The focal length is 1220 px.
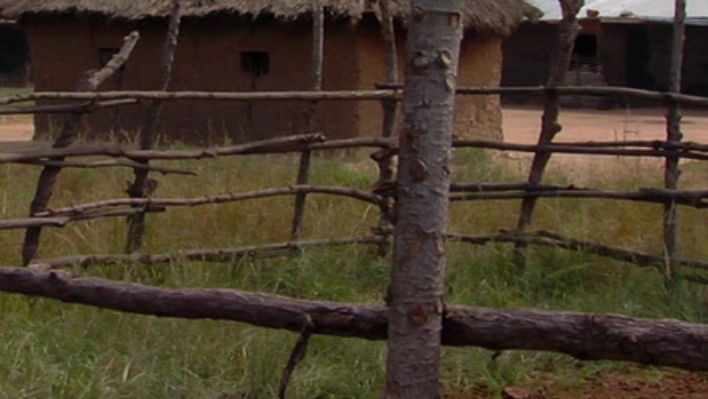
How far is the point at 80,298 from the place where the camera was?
295 centimetres

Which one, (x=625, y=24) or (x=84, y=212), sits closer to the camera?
(x=84, y=212)

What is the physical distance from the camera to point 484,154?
10845 millimetres

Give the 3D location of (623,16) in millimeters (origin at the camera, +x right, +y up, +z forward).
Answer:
(4671, 3164, 21188)

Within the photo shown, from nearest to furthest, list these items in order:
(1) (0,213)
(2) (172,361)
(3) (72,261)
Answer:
(2) (172,361), (3) (72,261), (1) (0,213)

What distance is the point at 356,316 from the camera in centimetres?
277

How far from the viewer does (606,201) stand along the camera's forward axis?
7.10 metres

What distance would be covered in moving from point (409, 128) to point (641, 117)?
17157 mm

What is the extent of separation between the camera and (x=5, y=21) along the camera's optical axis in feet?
43.8

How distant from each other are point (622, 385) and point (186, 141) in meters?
8.27

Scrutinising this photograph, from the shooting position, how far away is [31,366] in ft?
13.4

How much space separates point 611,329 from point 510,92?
3457 millimetres

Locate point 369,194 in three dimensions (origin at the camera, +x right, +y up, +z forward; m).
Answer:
(0.07, 0.02, 5.72)

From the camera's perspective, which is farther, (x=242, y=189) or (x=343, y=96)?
(x=242, y=189)

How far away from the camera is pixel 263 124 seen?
38.4 feet

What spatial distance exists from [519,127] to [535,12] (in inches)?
133

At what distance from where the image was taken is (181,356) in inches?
164

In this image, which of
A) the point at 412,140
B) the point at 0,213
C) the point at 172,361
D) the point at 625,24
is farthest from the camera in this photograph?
the point at 625,24

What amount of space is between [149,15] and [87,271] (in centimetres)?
706

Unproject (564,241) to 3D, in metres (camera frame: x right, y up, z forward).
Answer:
(0.99, -0.20, 5.78)

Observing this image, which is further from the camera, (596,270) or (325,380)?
(596,270)

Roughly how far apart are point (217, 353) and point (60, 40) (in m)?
9.32

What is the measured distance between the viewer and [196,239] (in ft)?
19.5
